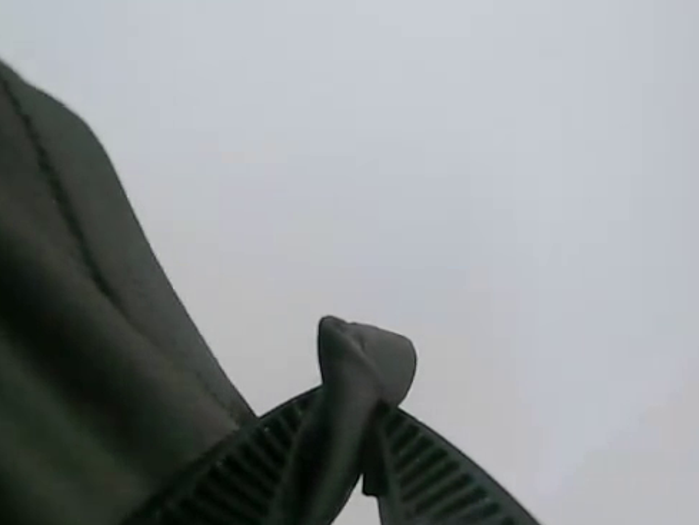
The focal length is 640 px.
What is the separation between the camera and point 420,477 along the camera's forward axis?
0.331 ft

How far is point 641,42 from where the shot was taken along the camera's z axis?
0.340 m

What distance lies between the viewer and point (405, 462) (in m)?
0.105

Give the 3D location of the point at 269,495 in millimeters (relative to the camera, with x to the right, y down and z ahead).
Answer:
(-12, 36, 99)

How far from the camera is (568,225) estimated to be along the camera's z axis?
0.327 meters

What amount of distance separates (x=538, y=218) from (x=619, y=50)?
101mm

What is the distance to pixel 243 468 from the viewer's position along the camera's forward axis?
0.101 metres

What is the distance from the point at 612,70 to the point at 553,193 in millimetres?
74

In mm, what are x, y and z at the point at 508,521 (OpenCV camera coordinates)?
(23, 38, 91)

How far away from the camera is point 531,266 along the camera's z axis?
0.323 meters

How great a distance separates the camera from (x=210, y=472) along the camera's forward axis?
98mm

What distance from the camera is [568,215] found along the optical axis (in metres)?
0.327

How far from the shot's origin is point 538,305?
0.321 metres

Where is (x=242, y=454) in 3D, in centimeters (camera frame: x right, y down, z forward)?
(-1.7, 3.1, 10.4)
